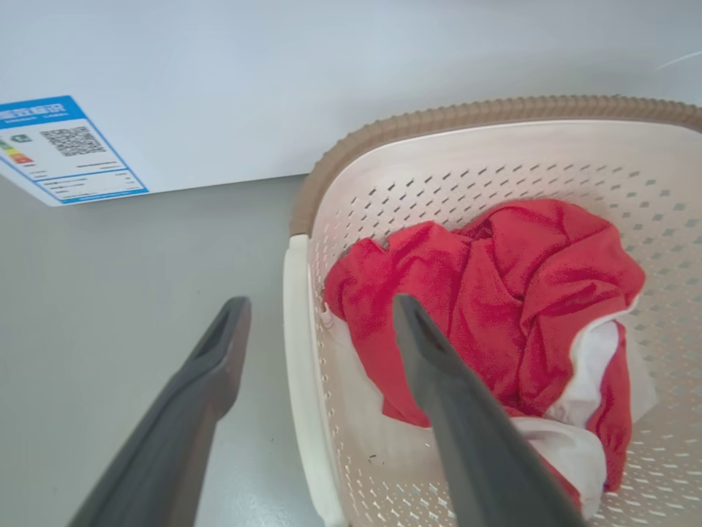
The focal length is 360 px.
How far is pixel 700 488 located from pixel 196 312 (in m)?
0.37

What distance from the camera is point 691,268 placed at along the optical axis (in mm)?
271

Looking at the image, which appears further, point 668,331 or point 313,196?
point 668,331

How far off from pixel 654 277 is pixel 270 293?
311 mm

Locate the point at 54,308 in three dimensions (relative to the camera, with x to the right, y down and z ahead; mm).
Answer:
(-247, 37, 276)

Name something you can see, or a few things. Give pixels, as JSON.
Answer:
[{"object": "white appliance", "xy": [299, 65]}, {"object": "blue-bordered label", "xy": [43, 146]}]

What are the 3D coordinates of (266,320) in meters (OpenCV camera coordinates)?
(-0.069, 0.047, 0.287)

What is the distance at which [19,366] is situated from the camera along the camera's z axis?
26.1 cm

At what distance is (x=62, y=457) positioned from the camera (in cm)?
24.8

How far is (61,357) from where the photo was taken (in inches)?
10.50

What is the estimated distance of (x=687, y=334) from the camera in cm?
27.9

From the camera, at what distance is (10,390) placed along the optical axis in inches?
10.05

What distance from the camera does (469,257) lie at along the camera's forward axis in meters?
0.28

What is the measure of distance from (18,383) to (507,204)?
0.41m

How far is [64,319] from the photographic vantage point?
0.901 ft

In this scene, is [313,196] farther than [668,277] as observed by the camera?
No

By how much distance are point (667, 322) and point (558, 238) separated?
123 mm
